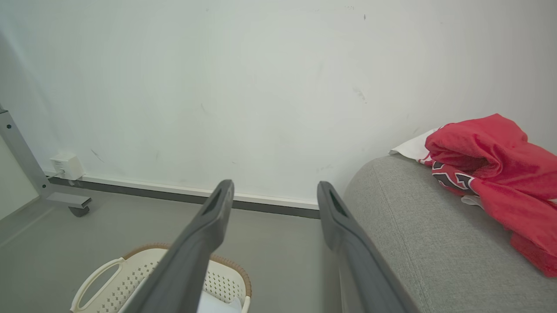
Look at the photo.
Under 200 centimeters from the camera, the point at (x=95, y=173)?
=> yes
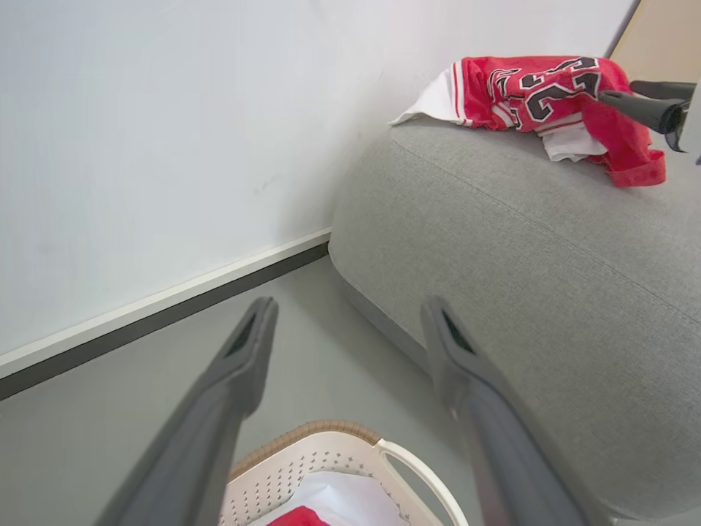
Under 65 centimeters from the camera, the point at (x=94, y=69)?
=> yes
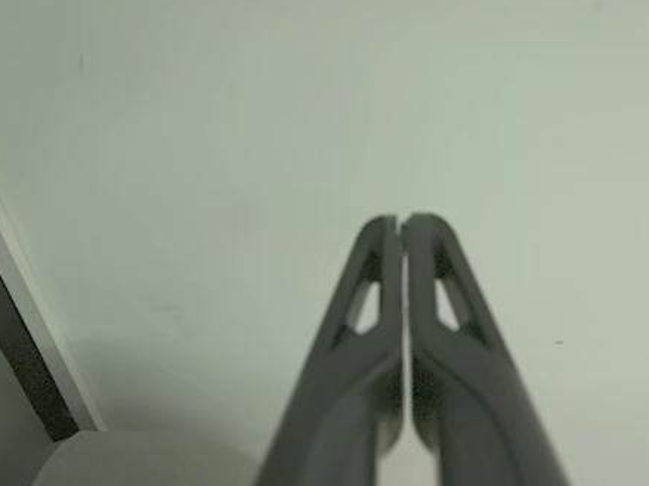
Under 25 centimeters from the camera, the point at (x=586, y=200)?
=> no
